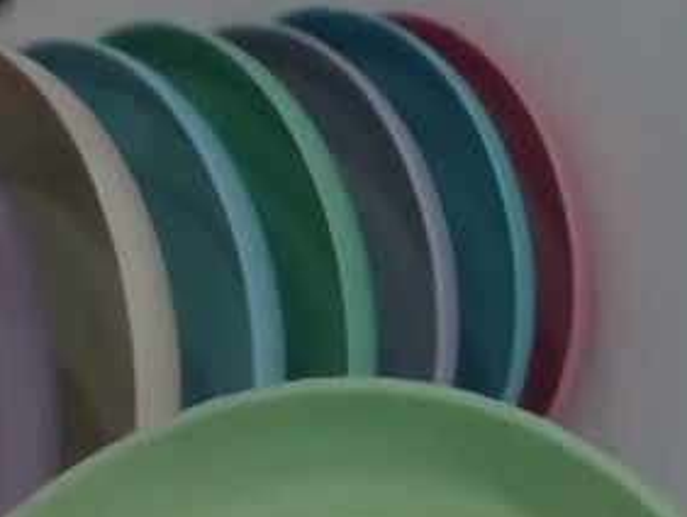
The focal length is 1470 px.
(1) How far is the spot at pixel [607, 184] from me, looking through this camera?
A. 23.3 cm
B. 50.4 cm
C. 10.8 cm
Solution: B
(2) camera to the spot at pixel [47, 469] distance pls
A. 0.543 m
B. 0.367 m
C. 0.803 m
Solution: B
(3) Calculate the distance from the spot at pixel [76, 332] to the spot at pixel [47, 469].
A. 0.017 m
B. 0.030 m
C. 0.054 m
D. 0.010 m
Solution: C
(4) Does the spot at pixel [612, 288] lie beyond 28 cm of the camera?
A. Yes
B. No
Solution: A
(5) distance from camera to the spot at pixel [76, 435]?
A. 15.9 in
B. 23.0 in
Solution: A
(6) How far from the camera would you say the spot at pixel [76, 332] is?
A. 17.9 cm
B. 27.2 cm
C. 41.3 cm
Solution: C
